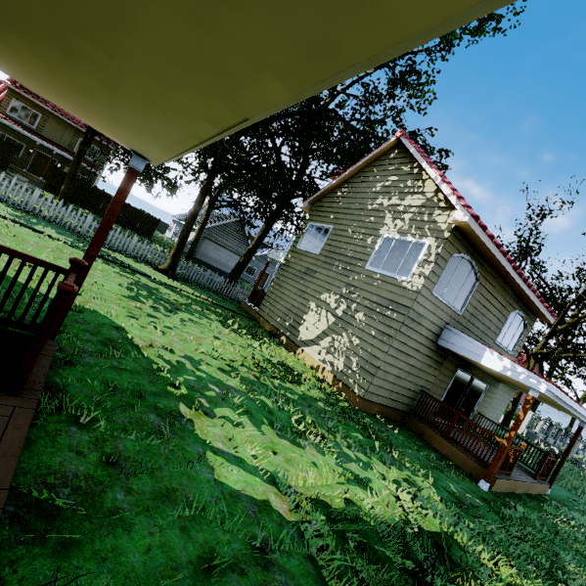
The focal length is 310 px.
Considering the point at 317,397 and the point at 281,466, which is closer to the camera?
the point at 281,466

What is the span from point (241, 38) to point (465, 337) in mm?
10416

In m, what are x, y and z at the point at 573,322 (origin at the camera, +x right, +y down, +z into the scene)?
(21.58, 2.28, 23.61)

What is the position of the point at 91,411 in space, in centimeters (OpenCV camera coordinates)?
(-227, 134, 356)

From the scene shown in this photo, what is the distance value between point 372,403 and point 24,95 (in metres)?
36.6

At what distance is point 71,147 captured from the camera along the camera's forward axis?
1176 inches

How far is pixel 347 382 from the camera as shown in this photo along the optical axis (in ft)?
32.0

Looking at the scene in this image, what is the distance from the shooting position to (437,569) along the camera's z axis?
12.7 ft

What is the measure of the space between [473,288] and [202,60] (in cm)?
1122

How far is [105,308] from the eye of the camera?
6857mm

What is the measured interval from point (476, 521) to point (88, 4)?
8.23 metres

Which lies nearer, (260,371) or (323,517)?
(323,517)

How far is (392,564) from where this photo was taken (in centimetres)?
355

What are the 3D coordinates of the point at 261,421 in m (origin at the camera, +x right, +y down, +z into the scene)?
(-0.54, 2.22, 5.40)

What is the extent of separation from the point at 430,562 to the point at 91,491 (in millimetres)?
4118

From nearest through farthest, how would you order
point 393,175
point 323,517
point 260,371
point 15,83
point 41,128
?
point 323,517 → point 260,371 → point 393,175 → point 15,83 → point 41,128

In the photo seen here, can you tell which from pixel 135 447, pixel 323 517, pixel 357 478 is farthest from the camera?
pixel 357 478

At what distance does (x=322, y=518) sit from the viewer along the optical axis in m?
3.72

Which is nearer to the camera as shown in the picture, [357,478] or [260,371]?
[357,478]

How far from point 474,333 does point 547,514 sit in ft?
17.9

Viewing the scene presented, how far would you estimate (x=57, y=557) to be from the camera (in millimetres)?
2067

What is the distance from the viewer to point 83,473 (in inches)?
109

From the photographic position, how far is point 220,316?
1220 cm
